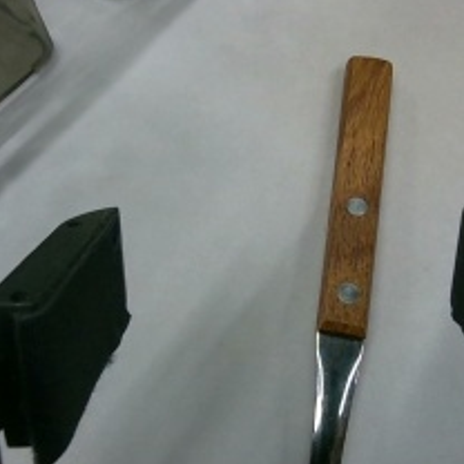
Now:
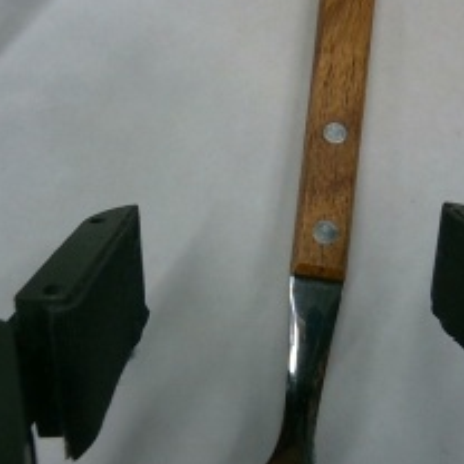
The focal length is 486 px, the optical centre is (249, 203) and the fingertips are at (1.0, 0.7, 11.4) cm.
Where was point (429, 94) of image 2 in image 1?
[439, 175]
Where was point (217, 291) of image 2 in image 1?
[248, 344]
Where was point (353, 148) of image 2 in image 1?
[373, 220]
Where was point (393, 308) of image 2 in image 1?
[410, 366]
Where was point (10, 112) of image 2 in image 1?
[72, 178]
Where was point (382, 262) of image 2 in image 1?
[399, 323]
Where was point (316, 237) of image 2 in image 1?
[340, 297]
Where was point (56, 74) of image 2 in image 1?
[114, 147]
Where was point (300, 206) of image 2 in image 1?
[325, 270]
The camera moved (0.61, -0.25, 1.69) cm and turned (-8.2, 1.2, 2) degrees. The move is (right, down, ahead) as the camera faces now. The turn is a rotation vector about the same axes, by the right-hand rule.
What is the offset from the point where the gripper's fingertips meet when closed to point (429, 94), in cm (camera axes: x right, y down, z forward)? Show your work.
Same point in image 1: (439, 175)
Lens distortion: small
With the camera's turn undone = (439, 175) rotated by (8.2, -1.2, -2) degrees = (429, 98)
Parallax in y = 98 − 94 = 4 px, too small to triangulate
Estimated depth ≈ 14.2 cm
Right of the camera = (x − centre x) × depth ÷ focal length = (429 − 249) × 14.2 ÷ 486 = 5.3 cm
Down from the camera = (y − centre y) × depth ÷ focal length = (94 − 203) × 14.2 ÷ 486 = -3.2 cm
Offset = (right, down, depth) − fingertips = (5.3, -3.2, 14.2) − (1.0, 0.7, 11.4) = (4.3, -3.9, 2.8) cm
Between the fingers? no
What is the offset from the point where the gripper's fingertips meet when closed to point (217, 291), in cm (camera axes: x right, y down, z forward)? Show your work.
Same point in image 1: (248, 344)
Lens distortion: small
With the camera's turn undone = (248, 344) rotated by (8.2, -1.2, -2) degrees = (242, 271)
Parallax in x = 242 − 217 = 25 px
Pixels from centre = 242 − 249 = -7 px
Depth = (focal length × move right − pixels from centre × move ahead) ÷ parallax = (486 × 0.61 − (-7) × 1.69) ÷ 25 = (296.46 − (-11.83)) ÷ 25 = 308.29 ÷ 25 = 12.3 cm
Right of the camera = (x − centre x) × depth ÷ focal length = (217 − 249) × 12.3 ÷ 486 = -0.8 cm
Down from the camera = (y − centre y) × depth ÷ focal length = (291 − 203) × 12.3 ÷ 486 = 2.2 cm
Offset = (right, down, depth) − fingertips = (-0.8, 2.2, 12.3) − (1.0, 0.7, 11.4) = (-1.8, 1.5, 0.9) cm
Between the fingers? maybe
